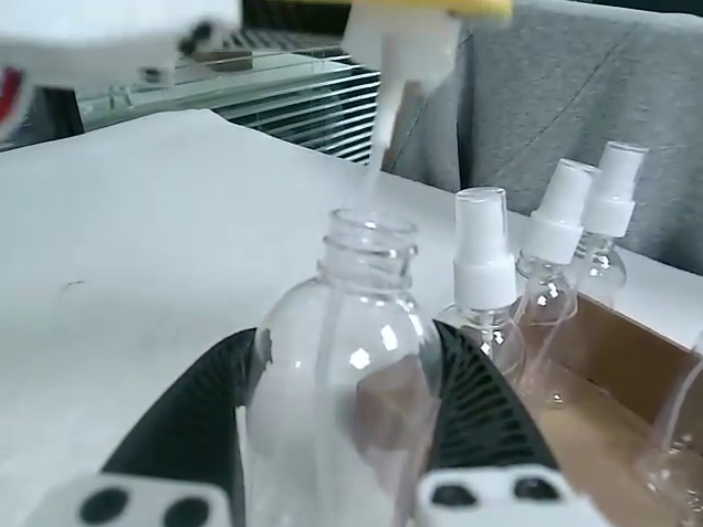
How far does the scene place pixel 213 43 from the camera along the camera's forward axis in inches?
4.25

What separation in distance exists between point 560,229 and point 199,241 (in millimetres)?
313

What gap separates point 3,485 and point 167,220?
0.865 feet

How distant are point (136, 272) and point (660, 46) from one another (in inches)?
16.20

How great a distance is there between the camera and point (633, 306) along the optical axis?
36.7cm

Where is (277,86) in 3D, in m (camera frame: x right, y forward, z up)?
(-0.128, 0.878, 0.309)

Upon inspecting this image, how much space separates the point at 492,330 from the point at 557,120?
0.303m

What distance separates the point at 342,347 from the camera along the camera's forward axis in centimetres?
12.7

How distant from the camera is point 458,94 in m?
0.488

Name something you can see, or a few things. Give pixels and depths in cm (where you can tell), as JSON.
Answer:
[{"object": "box", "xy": [618, 354], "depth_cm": 28.0}, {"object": "clear bottle", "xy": [342, 365]}]

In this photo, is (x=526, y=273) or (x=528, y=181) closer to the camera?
(x=526, y=273)

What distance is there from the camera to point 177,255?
1.334 ft

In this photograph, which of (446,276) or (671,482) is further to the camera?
(446,276)

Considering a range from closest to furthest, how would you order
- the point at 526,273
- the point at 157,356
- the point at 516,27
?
the point at 526,273 < the point at 157,356 < the point at 516,27

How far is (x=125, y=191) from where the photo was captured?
0.502 meters

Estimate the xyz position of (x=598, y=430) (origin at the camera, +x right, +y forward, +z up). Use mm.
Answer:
(135, 270, -91)

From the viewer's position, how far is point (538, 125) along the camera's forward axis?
43.3cm

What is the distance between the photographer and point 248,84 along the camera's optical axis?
83.6cm
